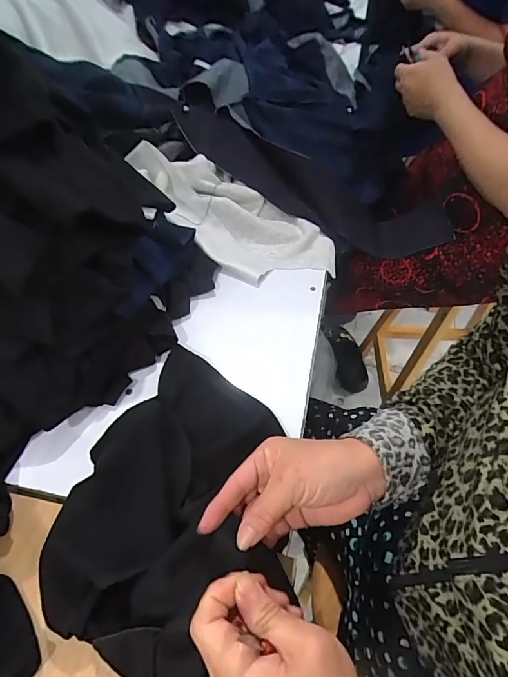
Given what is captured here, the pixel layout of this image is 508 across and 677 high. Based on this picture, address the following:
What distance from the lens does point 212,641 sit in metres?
0.229

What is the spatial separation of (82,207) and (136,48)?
0.737 m

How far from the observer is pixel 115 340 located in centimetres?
48.6

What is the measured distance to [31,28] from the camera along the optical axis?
863mm

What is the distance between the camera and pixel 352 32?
4.411ft

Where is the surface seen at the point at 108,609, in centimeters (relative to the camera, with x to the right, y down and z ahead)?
(-12.1, 22.6, 34.4)

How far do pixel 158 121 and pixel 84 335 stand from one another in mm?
434

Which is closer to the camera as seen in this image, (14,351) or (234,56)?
(14,351)

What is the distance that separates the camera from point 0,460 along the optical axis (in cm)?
43.4

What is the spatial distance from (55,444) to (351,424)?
36.1cm

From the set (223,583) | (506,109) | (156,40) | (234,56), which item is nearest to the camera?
(223,583)

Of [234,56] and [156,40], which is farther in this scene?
[156,40]

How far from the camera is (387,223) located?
0.766 m

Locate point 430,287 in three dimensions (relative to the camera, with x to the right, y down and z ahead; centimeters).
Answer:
(31.6, -9.2, 74.0)

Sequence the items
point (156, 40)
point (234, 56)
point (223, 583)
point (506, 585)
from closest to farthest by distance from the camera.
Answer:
point (506, 585) < point (223, 583) < point (234, 56) < point (156, 40)

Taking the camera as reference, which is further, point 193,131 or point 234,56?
point 234,56

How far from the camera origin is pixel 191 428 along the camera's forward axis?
448 millimetres

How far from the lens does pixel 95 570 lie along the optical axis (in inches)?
13.28

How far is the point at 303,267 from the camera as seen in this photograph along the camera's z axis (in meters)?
0.639

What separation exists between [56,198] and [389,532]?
46.2 cm

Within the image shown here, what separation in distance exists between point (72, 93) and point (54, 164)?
353mm

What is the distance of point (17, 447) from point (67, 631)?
0.621 ft

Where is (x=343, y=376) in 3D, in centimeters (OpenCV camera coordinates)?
(28.7, 12.2, 131.8)
